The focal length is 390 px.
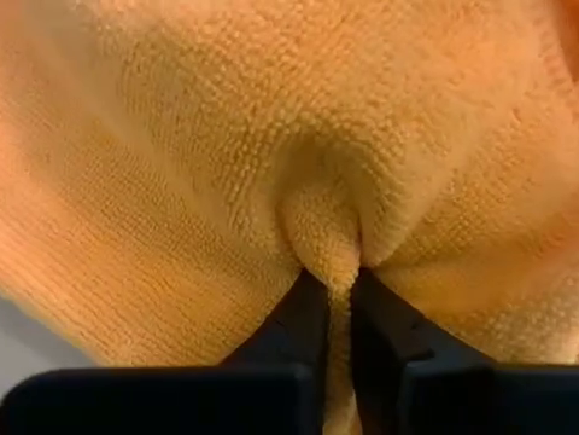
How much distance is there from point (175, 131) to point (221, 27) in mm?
26

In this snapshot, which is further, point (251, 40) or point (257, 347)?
point (251, 40)

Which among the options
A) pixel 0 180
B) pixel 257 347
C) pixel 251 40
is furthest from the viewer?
pixel 0 180

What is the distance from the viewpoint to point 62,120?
0.106 meters

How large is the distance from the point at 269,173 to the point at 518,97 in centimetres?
6.6

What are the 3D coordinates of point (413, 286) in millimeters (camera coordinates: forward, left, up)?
(98, -31, -18)

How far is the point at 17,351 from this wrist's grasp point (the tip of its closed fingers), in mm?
92

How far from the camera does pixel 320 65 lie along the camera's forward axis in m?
0.086

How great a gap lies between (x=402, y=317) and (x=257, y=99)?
54 mm

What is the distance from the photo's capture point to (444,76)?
9.1cm

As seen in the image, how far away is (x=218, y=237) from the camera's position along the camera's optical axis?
0.102 meters

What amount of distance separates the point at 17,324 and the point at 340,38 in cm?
11.4

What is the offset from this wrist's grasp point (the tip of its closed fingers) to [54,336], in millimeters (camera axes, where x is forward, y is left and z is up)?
(0, 79, -14)

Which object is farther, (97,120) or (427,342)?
(97,120)

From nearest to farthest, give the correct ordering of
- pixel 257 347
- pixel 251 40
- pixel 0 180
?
pixel 257 347
pixel 251 40
pixel 0 180

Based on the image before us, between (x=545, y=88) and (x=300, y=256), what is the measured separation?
7.7 centimetres

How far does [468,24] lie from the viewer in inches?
3.74

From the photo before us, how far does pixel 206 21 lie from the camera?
0.273 ft

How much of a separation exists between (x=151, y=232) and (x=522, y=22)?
111 millimetres

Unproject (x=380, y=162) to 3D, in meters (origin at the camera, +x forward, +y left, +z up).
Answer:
(0.087, -0.020, 0.012)

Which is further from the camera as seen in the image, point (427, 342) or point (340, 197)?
point (340, 197)

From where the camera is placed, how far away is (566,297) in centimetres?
9.0

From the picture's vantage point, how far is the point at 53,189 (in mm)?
107

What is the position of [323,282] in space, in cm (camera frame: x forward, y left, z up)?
(9.1, -0.8, -1.5)

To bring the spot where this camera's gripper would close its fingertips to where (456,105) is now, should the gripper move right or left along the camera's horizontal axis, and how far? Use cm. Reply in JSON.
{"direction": "right", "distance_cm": 2.6}

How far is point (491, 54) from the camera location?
3.77 inches
